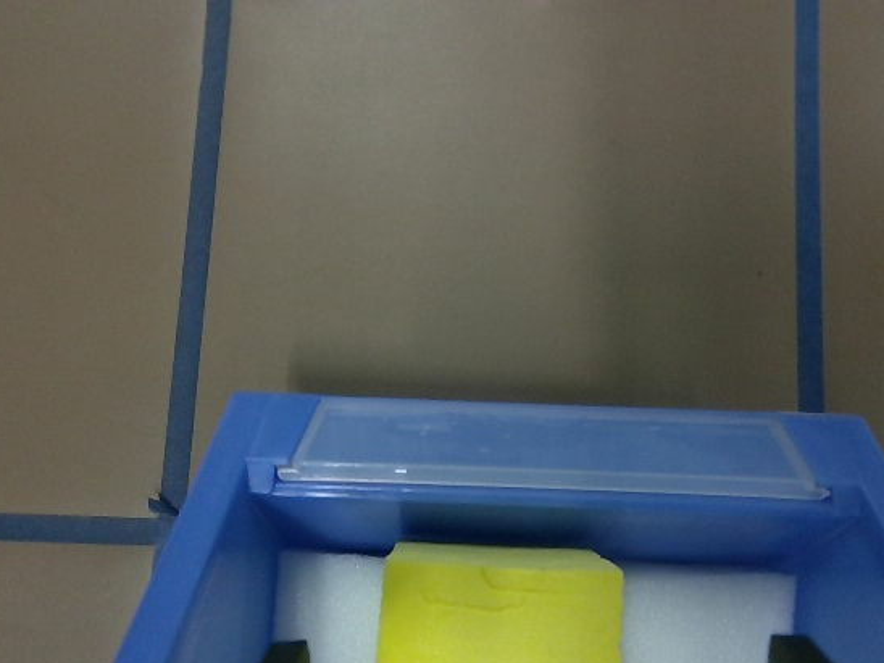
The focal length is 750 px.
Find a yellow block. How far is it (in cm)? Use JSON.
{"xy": [500, 637], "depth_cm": 20.2}
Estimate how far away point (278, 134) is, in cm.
30.8
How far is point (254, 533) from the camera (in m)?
0.23
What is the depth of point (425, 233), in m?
0.30
